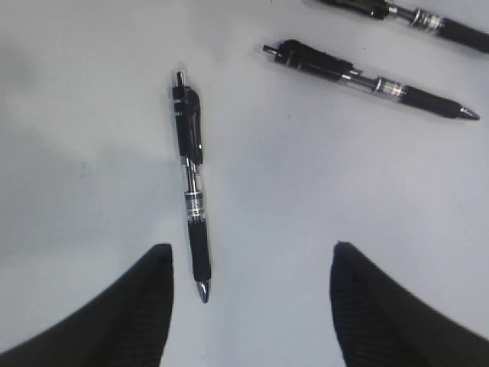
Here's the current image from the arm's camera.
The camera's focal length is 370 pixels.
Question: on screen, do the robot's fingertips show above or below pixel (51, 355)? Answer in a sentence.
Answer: In the image, the robot's fingertips are above pixel (51, 355).

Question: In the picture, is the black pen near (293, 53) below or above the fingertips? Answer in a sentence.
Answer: In the picture, the black pen near (293, 53) is above the fingertips.

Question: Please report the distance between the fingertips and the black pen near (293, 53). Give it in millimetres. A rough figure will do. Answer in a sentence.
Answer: The fingertips are 153 mm from the black pen near (293, 53).

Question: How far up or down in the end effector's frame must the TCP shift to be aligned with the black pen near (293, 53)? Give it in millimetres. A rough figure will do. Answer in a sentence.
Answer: The gripper's vertical error to the black pen near (293, 53), expressed in its own frame, is 57 mm up.

